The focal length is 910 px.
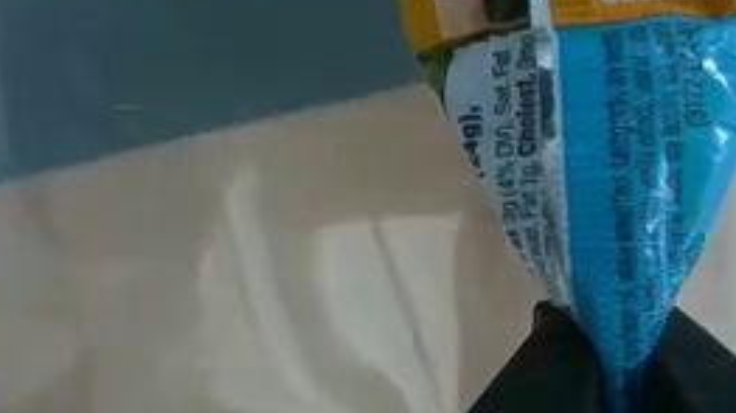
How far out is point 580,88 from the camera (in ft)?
0.279

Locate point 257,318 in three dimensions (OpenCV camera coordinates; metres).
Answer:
(-0.016, 0.017, 0.147)

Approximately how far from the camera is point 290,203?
14.0 centimetres

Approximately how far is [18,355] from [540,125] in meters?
0.095

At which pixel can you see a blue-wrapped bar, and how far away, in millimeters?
[619, 116], 85 millimeters

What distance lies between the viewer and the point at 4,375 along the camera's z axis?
0.149m

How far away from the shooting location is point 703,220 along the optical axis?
8.7cm

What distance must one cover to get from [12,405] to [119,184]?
0.040 meters

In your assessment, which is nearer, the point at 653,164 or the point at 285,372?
the point at 653,164

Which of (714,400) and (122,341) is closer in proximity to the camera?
(714,400)

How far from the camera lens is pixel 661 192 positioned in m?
0.086

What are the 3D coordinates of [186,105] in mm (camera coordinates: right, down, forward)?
(-24, -14, 134)

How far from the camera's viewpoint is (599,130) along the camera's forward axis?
8.5 cm

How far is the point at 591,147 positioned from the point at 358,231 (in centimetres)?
6.1

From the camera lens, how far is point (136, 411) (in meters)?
0.152

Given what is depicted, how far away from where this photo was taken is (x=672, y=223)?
8.6 cm

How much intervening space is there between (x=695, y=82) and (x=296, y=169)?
0.068 meters
